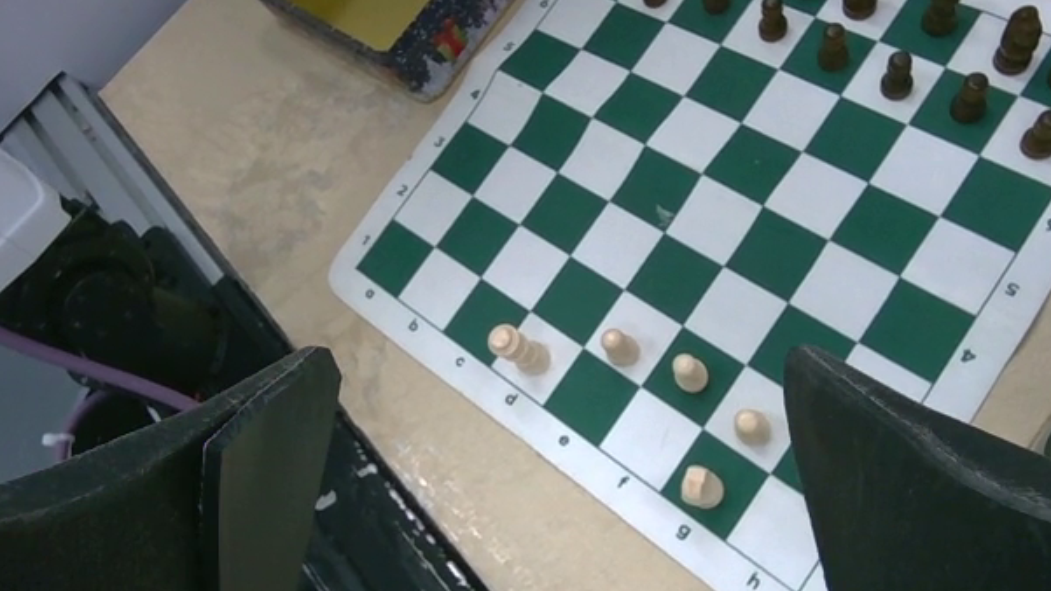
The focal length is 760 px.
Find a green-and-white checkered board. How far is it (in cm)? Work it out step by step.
Pixel: (679, 189)
Edge pixels: (500, 31), (1008, 360)
Span in pixels = √((1008 − 500)² + (360 − 31)²) = 605 px
Real span ≈ 33.5 cm
Distance from the camera = focal length × real span ÷ span in pixels = 760 × 33.5 ÷ 605 = 42.1 cm
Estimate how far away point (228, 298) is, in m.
0.474
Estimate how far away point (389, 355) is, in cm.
43.1
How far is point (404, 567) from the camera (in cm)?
38.5
